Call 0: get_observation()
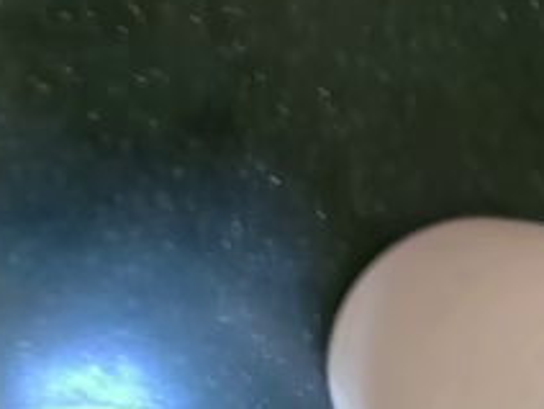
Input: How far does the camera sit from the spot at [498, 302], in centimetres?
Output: 11.6 centimeters
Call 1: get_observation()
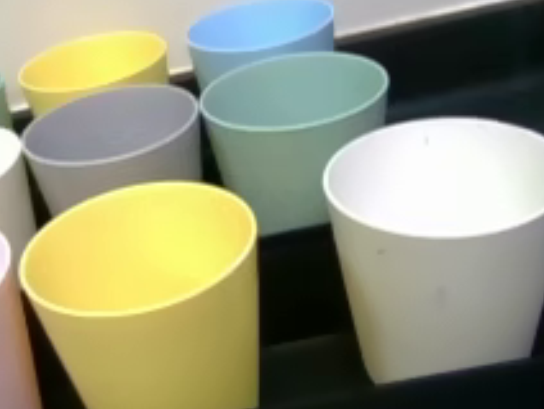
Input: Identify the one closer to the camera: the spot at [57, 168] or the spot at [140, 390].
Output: The spot at [140, 390]
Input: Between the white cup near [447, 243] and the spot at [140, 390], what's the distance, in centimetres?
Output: 10.3 centimeters
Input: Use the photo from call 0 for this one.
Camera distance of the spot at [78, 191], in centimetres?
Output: 15.3 centimeters
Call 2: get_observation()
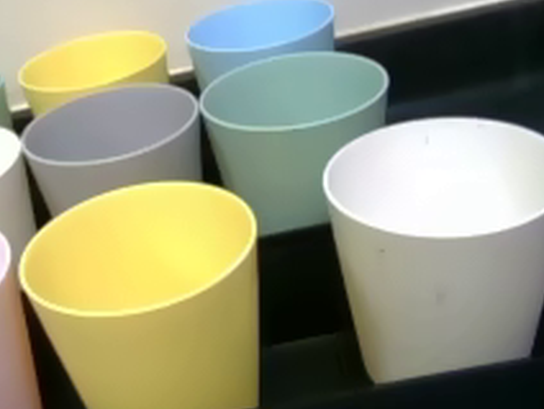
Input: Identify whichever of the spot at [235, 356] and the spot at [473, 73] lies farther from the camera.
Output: The spot at [473, 73]
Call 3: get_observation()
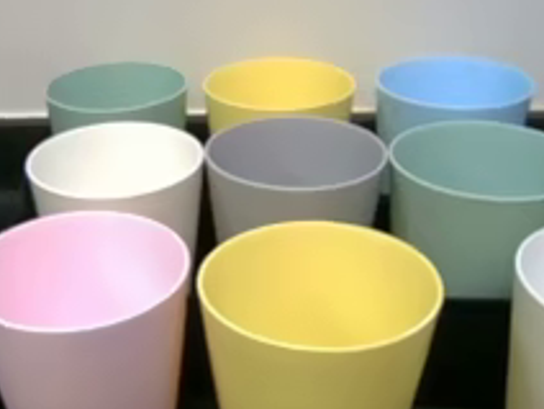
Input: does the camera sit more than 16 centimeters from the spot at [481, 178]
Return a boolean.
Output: True
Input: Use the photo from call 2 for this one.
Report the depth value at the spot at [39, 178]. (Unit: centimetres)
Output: 34.6 centimeters
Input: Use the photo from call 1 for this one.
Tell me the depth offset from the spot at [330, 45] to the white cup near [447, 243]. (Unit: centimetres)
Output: -17.2 centimeters
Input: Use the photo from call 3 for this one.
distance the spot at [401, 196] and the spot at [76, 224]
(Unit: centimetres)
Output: 13.6 centimeters
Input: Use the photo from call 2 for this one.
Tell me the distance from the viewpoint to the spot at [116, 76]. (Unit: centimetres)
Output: 46.4 centimeters
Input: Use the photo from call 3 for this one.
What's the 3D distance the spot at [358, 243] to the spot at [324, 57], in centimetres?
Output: 23.6 centimeters
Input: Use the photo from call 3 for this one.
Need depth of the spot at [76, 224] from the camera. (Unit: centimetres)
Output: 30.2 centimeters
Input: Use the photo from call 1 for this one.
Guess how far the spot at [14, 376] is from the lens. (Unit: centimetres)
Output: 26.7 centimeters
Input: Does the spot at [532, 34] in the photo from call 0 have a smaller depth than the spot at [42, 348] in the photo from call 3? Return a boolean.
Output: True
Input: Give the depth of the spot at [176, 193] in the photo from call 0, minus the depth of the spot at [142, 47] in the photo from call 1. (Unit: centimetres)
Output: -30.5 centimeters
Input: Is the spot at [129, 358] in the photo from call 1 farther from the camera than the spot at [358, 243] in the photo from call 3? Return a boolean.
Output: False
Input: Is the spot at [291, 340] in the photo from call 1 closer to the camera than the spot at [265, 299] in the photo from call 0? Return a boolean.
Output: False
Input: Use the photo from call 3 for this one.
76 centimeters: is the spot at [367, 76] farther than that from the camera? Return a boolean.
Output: False
